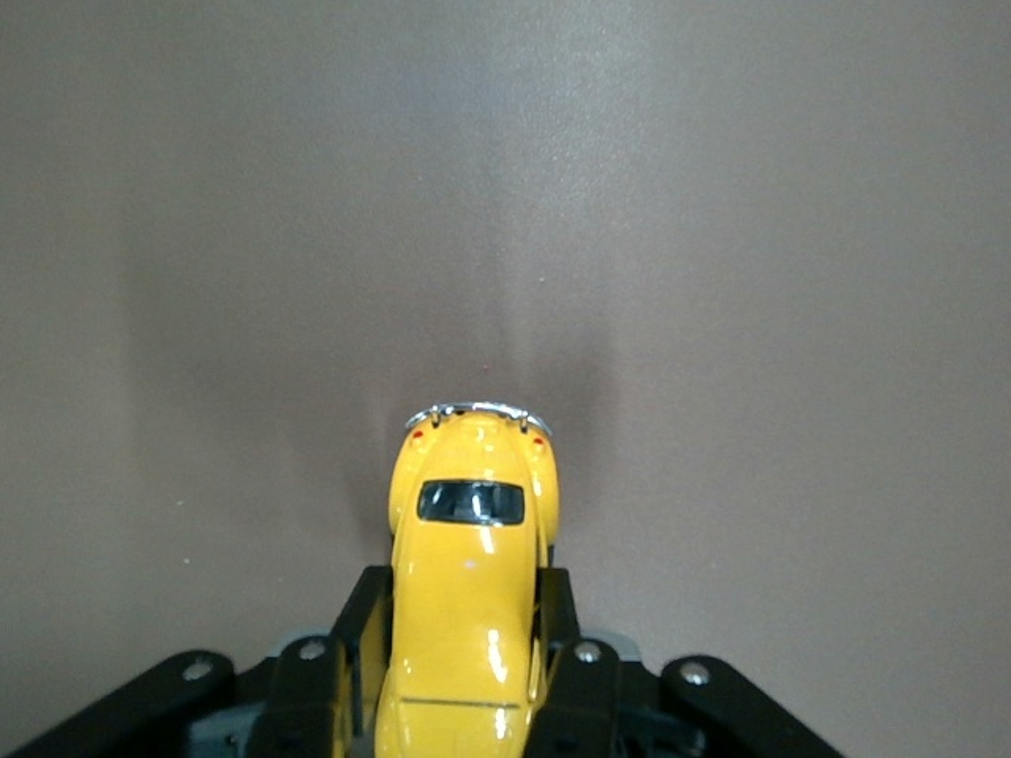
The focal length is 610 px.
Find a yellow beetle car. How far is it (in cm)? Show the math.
Pixel: (476, 474)
Edges: (394, 577), (534, 585)
Apparent size = sqrt((534 - 394)^2 + (585 - 577)^2) = 140 px
Real size: about 3.5 cm
Depth = focal length * real size / apparent size = 610 * 3.5 / 140 = 15.2 cm
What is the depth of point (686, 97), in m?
0.18
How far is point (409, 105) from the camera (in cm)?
17.8
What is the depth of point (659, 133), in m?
0.18
